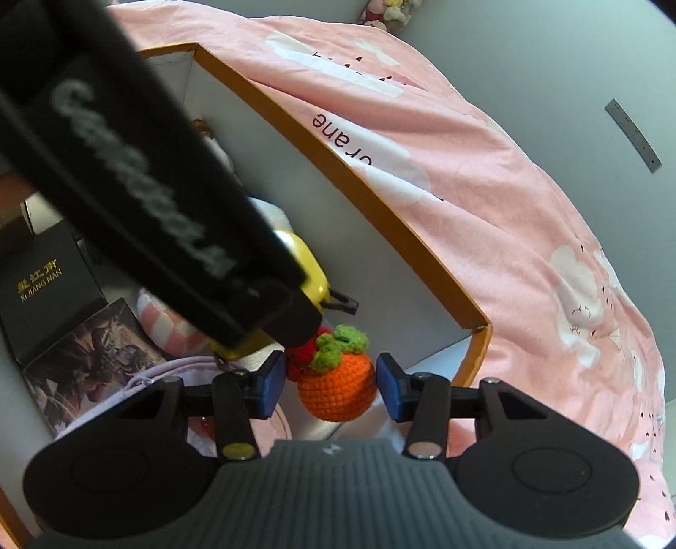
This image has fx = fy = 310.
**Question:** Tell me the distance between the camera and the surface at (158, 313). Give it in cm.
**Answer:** 14.3

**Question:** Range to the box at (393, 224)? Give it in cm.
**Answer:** 16.4

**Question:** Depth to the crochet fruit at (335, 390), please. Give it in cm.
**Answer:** 12.4

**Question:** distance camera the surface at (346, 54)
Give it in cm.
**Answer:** 53.3

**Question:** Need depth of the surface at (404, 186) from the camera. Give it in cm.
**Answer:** 29.4

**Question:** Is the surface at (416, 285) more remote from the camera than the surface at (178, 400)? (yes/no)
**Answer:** yes

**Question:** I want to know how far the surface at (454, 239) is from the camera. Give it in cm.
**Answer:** 28.9

